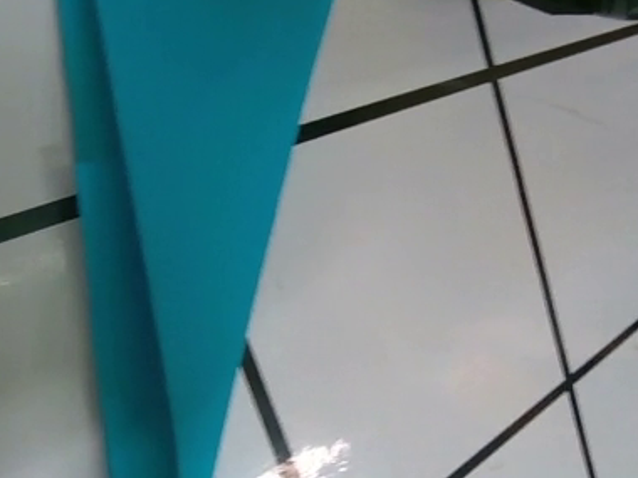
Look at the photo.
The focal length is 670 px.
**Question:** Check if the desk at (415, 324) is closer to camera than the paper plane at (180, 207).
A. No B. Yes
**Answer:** A

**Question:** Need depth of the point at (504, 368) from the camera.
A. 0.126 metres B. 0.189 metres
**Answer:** B

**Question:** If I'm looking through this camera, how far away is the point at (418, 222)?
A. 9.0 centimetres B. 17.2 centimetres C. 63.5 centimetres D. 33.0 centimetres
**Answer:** B

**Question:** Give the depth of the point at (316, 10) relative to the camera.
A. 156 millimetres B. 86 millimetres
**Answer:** A

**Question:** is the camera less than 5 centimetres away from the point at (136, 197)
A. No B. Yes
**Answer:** A

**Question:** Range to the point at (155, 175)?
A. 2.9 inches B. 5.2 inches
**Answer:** B

